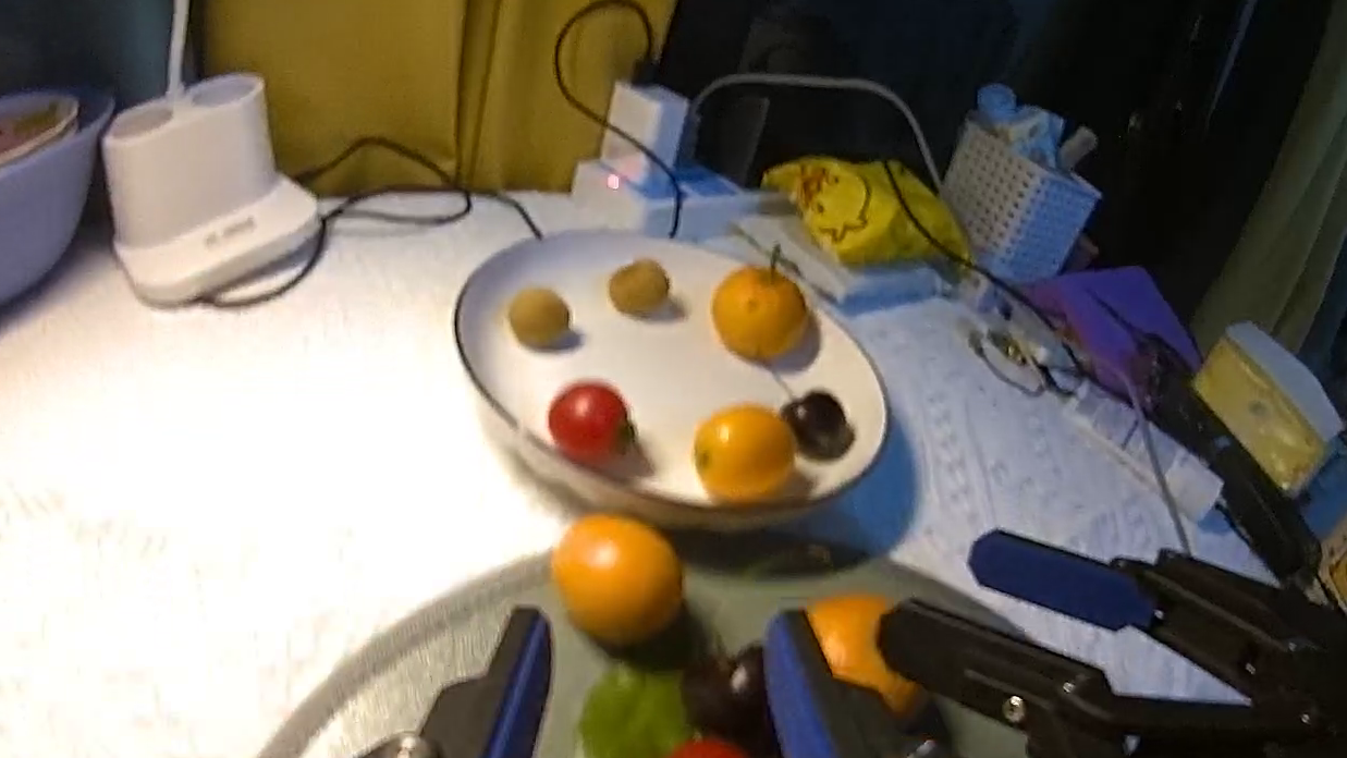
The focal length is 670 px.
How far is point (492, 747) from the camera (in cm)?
8.1
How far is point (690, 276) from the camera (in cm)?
32.0
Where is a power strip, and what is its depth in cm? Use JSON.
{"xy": [649, 181], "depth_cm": 37.4}
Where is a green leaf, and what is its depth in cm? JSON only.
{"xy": [627, 731], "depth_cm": 16.5}
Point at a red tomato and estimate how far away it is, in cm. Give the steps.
Position in the image: (589, 420)
Opposite edges: (564, 388), (617, 460)
Span in pixels = sqrt((617 - 564)**2 + (460 - 388)**2) = 89 px
True span ~ 3.0 cm
Depth = focal length * true span / span in pixels = 670 * 3.0 / 89 = 22.6 cm
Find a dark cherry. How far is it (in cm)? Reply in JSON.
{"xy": [731, 689], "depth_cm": 15.9}
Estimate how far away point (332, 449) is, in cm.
21.1
